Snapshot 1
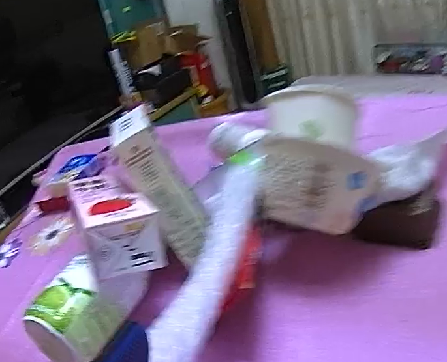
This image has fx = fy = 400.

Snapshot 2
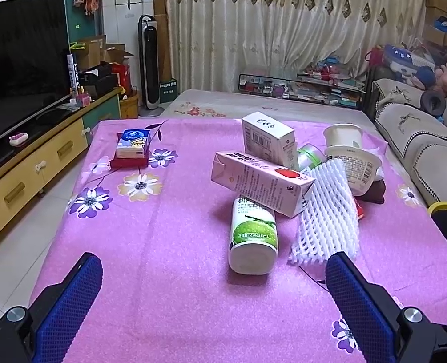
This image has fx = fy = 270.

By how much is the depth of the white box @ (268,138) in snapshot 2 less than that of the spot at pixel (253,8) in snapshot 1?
2346 millimeters
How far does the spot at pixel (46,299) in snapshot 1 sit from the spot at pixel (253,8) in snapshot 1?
2780 millimeters
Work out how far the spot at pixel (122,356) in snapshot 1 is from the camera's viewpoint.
95 millimeters
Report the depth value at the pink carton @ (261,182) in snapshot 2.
305 millimeters
